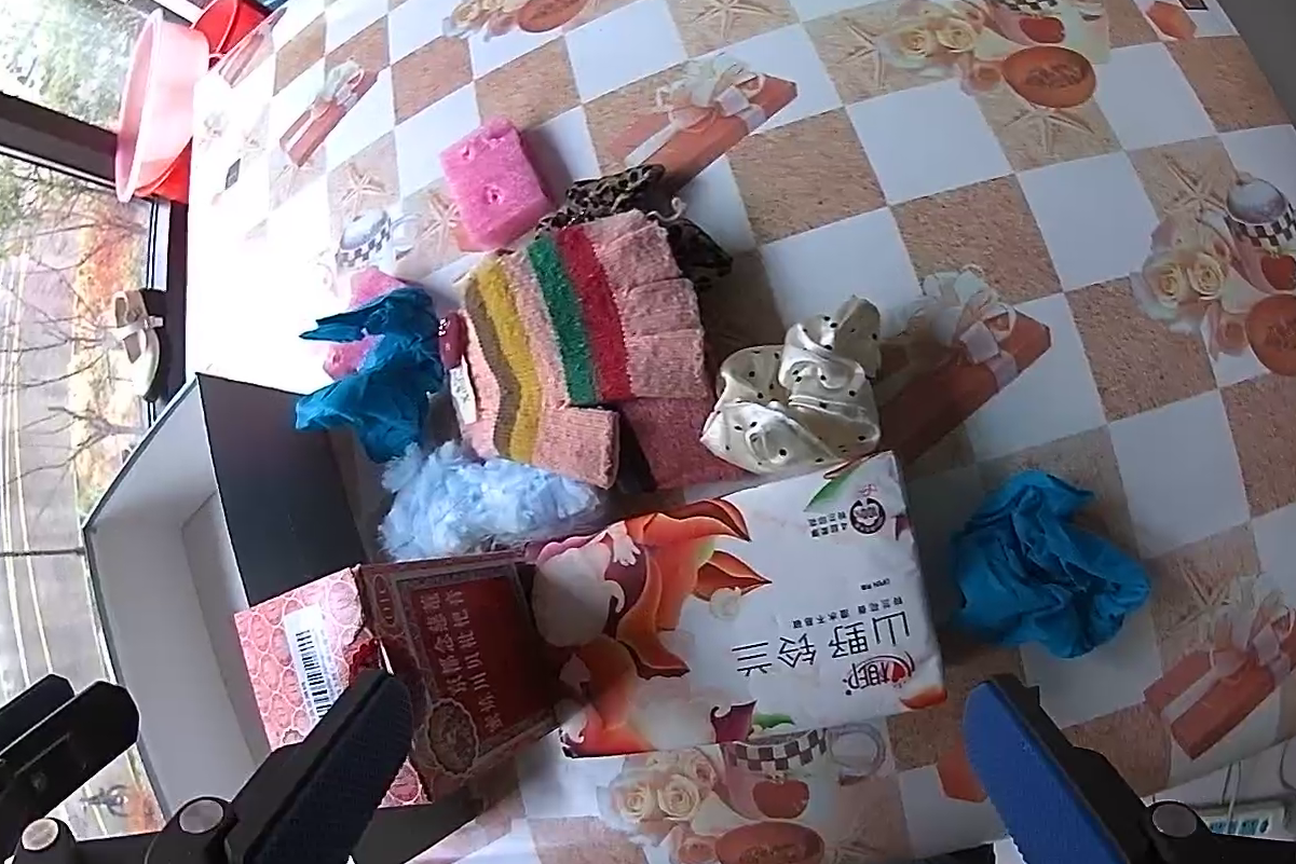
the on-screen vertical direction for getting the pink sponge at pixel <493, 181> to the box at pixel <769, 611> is down
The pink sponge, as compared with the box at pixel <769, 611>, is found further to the left in the image.
